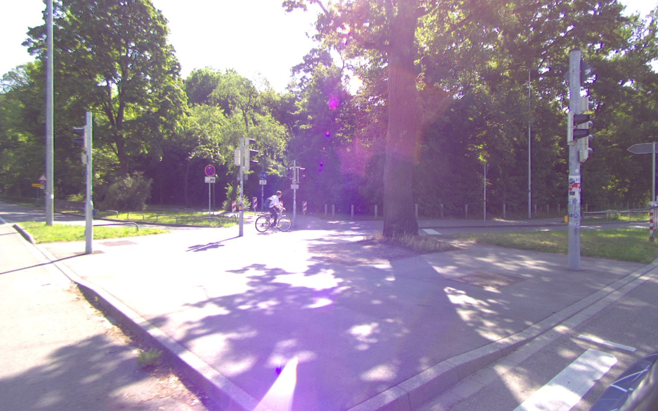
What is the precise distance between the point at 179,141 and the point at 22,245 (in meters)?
35.2

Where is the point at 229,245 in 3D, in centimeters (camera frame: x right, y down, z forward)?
(-275, 107, 1062)

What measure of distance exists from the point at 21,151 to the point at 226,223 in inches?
1907

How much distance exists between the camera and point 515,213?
28.7 metres

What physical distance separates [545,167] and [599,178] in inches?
232

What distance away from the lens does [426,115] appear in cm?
2041

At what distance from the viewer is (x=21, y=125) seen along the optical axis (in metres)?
39.7

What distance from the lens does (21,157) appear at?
2047 inches

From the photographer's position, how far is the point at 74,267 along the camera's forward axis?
7740 mm

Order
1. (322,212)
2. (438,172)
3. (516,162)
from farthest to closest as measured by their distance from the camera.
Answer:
(322,212) → (516,162) → (438,172)

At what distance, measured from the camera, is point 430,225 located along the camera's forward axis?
20222 millimetres

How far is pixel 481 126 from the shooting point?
2404 centimetres

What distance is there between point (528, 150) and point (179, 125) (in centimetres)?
2893

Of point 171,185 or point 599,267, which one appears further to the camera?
point 171,185

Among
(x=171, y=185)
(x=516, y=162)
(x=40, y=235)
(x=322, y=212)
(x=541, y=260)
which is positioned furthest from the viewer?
(x=171, y=185)

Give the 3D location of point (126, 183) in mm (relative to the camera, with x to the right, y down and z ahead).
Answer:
(-16877, -1730, 31536)

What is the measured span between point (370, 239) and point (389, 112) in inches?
147

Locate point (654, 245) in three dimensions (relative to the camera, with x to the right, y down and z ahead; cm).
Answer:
(837, 99, 1035)

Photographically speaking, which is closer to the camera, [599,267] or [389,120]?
[599,267]

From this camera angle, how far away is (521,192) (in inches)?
1118

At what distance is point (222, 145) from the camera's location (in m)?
28.7

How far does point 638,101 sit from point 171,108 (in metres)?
53.8

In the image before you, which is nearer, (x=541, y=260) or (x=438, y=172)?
(x=541, y=260)
